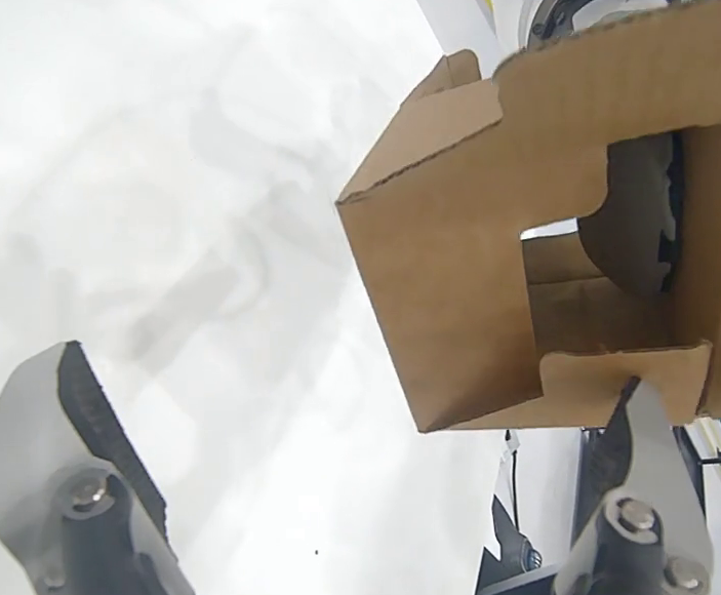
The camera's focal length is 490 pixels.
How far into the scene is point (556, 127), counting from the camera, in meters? 0.089 meters
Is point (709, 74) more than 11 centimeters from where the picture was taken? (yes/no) no
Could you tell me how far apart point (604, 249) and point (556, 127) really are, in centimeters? 7.5 centimeters
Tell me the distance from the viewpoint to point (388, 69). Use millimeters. 498 millimeters
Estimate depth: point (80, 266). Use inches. 9.0 inches
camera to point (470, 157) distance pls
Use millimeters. 100 millimeters
